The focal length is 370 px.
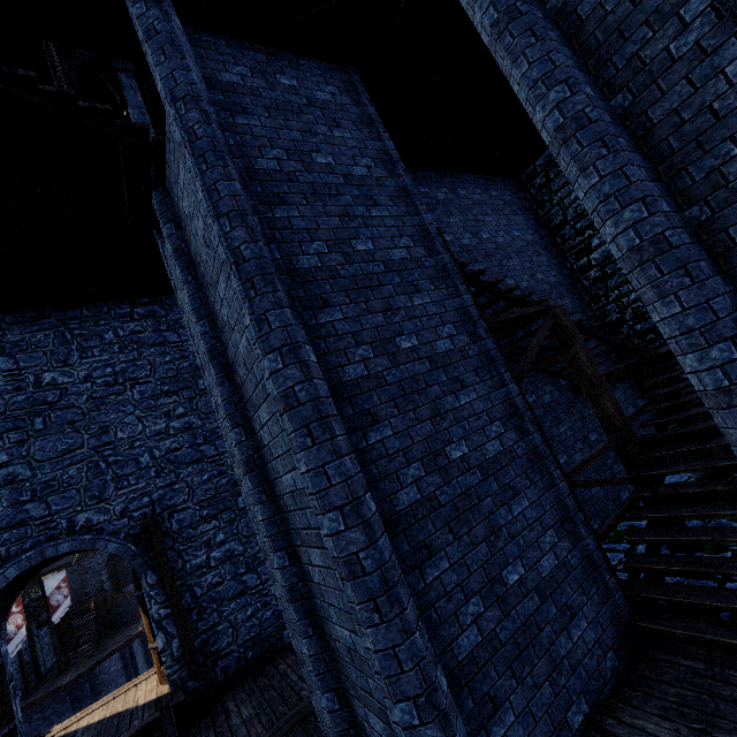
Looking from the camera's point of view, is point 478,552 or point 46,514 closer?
point 478,552

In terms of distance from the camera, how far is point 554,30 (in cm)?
418

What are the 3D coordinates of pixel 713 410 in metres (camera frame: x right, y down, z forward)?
(3.25, 0.40, 3.47)

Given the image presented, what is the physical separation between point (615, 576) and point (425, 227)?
5697mm

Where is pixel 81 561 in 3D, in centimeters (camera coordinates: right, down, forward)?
(-2482, 1666, 3183)

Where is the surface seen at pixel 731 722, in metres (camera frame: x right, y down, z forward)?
(3.39, 3.30, 3.43)

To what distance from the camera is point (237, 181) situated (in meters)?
3.85

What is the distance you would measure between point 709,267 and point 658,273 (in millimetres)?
593

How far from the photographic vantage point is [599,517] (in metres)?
8.19

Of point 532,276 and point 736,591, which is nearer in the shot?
point 736,591

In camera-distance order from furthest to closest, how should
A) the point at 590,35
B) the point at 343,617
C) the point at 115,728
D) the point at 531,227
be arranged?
1. the point at 531,227
2. the point at 115,728
3. the point at 590,35
4. the point at 343,617

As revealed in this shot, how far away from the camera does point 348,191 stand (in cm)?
536

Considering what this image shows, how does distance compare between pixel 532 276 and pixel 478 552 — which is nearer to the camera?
pixel 478 552

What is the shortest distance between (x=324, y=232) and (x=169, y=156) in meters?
2.07

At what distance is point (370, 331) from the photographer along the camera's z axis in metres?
4.59

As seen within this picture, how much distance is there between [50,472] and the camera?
8242 millimetres

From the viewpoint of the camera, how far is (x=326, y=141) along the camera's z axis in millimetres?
5547

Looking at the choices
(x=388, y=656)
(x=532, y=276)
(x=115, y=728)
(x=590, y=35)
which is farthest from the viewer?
(x=532, y=276)

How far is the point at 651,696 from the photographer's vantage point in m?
4.00

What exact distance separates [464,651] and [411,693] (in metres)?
1.07

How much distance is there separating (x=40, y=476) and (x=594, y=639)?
35.0 feet

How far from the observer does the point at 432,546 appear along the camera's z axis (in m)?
3.91

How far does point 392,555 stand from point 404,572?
2.02ft
